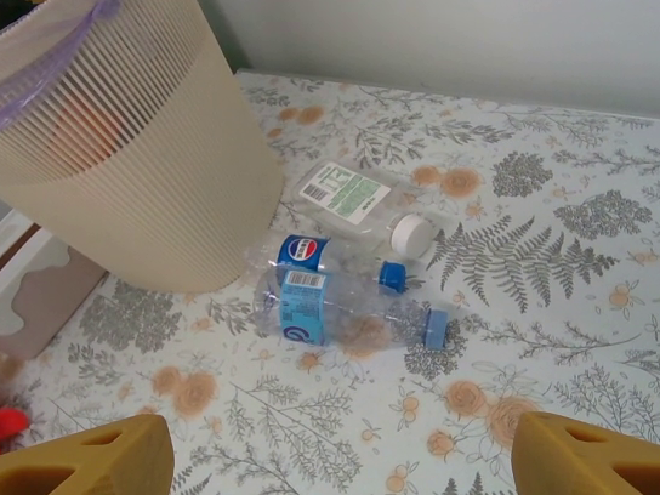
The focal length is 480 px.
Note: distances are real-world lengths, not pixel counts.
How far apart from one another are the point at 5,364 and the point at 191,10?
1.558 ft

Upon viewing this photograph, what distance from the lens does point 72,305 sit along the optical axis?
588 mm

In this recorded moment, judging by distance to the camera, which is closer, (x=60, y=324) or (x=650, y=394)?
(x=650, y=394)

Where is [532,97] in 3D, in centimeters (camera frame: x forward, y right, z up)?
(58.8, 24.9, 18.5)

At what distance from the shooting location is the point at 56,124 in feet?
1.152

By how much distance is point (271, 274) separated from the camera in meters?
0.428

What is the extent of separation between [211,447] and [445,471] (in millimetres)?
205

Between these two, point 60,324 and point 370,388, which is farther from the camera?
point 60,324

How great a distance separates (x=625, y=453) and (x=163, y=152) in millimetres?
406

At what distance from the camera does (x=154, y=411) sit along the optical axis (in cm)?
46.2

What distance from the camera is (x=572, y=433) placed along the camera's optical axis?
7.9 centimetres

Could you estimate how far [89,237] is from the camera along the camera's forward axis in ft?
1.513

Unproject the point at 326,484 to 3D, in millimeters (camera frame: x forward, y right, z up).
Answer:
(362, -2, -183)

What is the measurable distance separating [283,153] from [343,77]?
208 mm

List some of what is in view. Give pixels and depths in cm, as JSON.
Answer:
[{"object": "Pepsi-labelled bottle", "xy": [308, 252], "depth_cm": 43.4}, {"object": "white-capped bottle", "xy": [357, 203], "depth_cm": 47.5}, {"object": "white box", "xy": [5, 291], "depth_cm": 52.1}, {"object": "blue-labelled bottle", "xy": [345, 317], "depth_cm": 39.9}, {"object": "floral table cover", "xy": [581, 278], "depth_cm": 38.9}]

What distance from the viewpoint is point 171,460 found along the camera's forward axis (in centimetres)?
9.5

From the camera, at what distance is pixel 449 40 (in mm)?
597

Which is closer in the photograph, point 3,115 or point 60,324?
point 3,115
